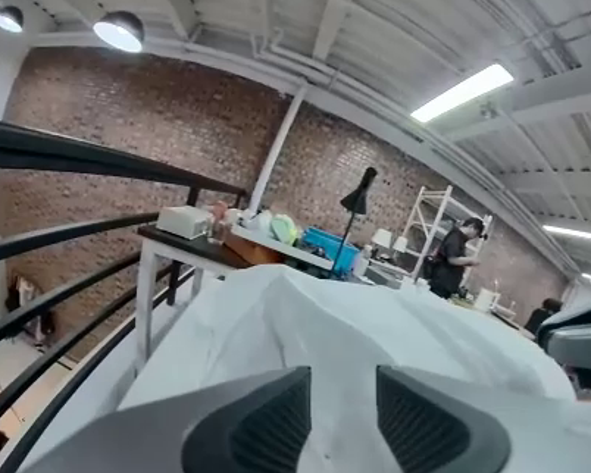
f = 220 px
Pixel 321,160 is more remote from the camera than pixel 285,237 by 2.1 meters.
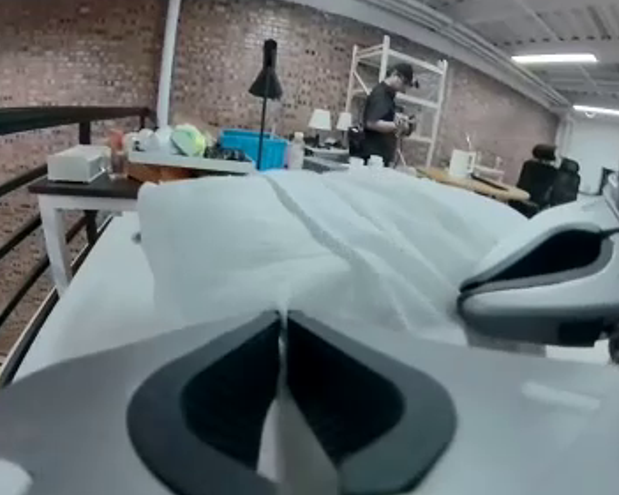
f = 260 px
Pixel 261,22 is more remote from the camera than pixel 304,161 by 0.9 meters.
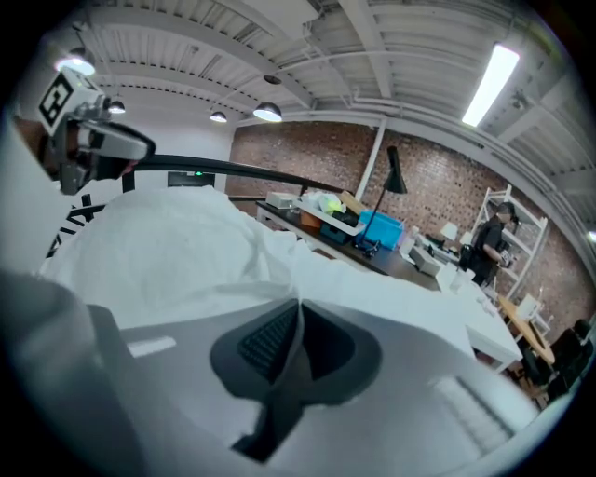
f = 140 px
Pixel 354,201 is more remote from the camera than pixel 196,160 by 0.4 meters.
